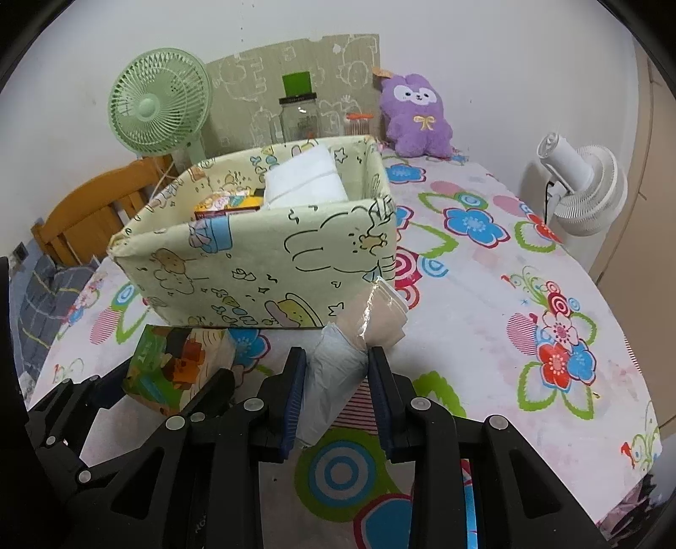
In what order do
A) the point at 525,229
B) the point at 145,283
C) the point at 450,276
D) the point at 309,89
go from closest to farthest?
1. the point at 145,283
2. the point at 450,276
3. the point at 525,229
4. the point at 309,89

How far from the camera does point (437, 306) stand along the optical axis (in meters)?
0.190

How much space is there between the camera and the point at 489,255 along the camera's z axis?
0.224 metres

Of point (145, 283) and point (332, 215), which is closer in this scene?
point (332, 215)

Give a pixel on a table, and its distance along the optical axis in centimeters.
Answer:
(486,296), 19.0 centimeters

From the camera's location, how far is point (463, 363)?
15.4cm

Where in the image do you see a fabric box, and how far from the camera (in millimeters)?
(262, 270), 141 millimeters

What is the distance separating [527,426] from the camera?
0.370 feet

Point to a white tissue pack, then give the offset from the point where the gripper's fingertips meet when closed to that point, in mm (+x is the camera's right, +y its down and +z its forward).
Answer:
[304, 178], offset (-26, -125, 65)

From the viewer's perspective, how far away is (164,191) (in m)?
0.190

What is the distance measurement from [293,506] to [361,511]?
1.44 inches

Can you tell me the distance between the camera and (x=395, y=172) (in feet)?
1.261

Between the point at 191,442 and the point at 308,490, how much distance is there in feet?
0.279

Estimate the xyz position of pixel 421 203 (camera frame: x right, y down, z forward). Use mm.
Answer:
(107, -108, 303)

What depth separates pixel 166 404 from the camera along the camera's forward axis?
11.3 cm

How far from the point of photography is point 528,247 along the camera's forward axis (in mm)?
229

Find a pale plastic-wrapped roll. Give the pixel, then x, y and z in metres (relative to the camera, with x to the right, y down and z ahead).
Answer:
[338,376], at (0.001, 0.040, 0.115)

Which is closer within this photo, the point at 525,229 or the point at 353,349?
the point at 353,349

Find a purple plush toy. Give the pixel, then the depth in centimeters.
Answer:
[416,116], 39.9 centimeters

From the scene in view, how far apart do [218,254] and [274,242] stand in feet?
0.117

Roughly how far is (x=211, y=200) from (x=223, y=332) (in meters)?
0.154

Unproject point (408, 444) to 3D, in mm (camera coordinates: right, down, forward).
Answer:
(22, 46, 65)
